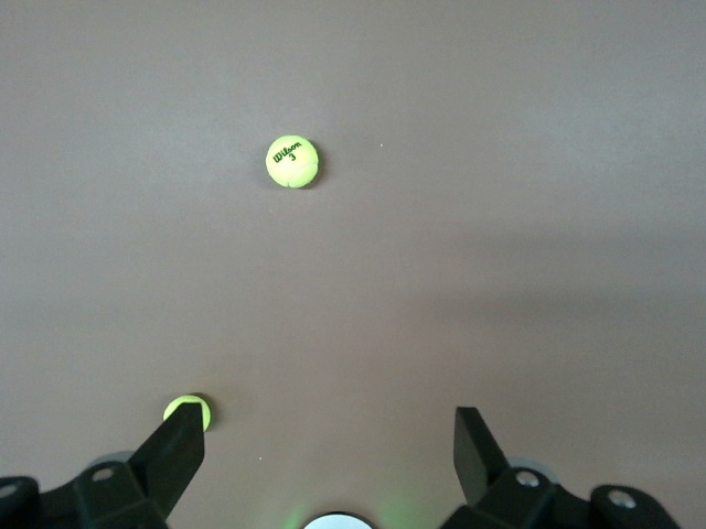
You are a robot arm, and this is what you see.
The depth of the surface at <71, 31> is 0.581m.
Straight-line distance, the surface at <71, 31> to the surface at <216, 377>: 0.533m.
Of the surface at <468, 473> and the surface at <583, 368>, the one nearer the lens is the surface at <468, 473>.
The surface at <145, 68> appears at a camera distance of 0.587m.
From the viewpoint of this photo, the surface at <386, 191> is 0.608m away.
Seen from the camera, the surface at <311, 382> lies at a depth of 0.669m.
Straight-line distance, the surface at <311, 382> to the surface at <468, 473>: 0.553m.
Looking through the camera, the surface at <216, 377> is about 0.673m away.
